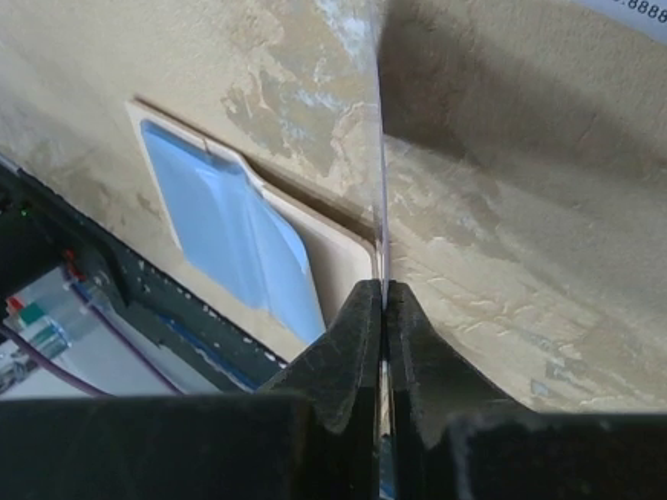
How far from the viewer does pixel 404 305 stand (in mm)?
121

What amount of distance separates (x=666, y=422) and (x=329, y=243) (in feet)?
0.665

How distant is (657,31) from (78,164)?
382 millimetres

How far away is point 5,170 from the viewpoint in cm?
54.5

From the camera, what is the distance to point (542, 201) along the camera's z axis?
0.163 meters

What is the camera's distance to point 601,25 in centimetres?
12.2

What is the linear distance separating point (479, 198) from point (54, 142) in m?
0.342

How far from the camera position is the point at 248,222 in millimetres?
272

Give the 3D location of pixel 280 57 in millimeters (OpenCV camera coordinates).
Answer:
(-18, -65, 204)

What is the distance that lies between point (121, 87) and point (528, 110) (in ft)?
0.722

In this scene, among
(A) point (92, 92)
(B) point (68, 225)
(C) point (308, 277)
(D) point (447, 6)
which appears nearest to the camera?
(D) point (447, 6)

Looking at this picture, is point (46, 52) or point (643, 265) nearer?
point (643, 265)

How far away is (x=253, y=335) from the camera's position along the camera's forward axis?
391 mm

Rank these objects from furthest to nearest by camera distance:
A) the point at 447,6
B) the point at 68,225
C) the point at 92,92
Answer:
the point at 68,225 → the point at 92,92 → the point at 447,6

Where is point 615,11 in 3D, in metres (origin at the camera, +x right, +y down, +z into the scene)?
(0.059, -0.050, 0.118)

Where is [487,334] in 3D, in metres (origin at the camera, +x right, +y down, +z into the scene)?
(0.057, 0.031, 0.220)

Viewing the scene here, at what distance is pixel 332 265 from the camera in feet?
0.802

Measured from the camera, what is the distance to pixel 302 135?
223 mm

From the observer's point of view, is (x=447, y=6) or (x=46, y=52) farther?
(x=46, y=52)

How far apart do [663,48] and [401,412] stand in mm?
97

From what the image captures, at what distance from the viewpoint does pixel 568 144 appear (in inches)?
5.77

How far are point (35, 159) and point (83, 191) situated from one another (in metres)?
0.063

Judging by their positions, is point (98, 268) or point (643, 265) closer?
point (643, 265)
